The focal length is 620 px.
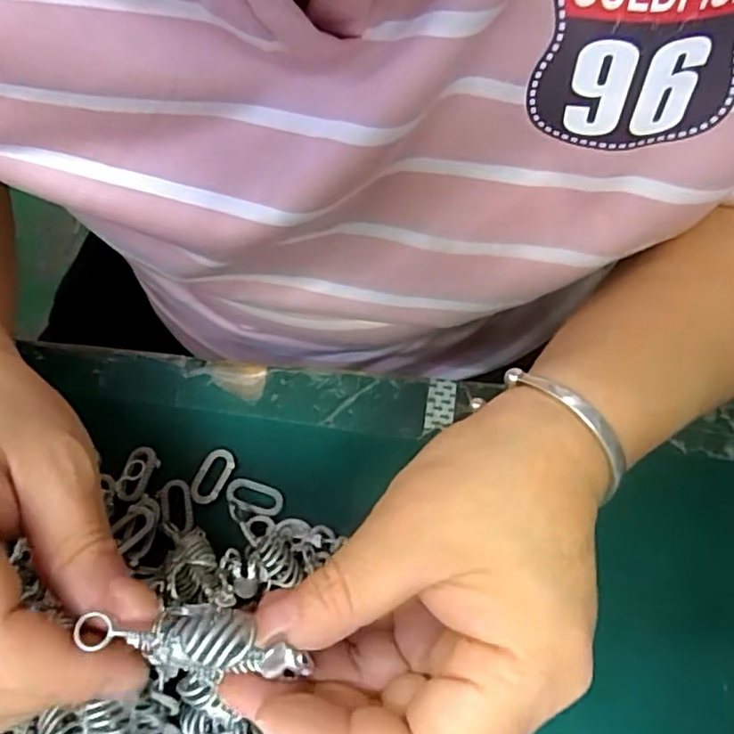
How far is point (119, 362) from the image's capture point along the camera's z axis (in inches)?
11.59

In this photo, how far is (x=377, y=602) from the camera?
16.1 centimetres

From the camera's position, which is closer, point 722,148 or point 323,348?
point 722,148

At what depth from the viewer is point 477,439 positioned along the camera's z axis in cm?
17.4

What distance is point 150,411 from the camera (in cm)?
28.4

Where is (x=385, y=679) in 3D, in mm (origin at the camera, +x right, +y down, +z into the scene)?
(5, 87, 173)

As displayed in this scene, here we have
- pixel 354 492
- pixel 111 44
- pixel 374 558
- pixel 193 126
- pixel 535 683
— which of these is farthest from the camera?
pixel 354 492

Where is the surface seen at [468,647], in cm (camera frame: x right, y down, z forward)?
(2.4, 6.7, 14.9)

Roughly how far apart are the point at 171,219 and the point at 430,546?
0.143 metres

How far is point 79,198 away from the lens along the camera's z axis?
0.722 feet

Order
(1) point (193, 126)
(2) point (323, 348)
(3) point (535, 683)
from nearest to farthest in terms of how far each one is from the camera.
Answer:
(3) point (535, 683), (1) point (193, 126), (2) point (323, 348)

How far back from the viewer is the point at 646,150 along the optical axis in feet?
0.640

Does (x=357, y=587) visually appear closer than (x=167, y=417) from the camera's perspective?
Yes

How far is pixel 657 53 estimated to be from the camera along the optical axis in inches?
6.55

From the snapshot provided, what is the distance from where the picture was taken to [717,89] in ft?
0.580

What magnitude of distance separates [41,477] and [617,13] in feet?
0.648

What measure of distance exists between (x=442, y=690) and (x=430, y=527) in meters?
0.037

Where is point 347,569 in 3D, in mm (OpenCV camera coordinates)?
(-5, 54, 165)

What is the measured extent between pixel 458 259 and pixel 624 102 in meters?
0.080

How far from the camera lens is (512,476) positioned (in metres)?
0.162

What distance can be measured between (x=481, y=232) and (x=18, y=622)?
18.6cm

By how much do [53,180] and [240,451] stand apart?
130 mm

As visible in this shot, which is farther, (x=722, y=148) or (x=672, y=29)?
(x=722, y=148)
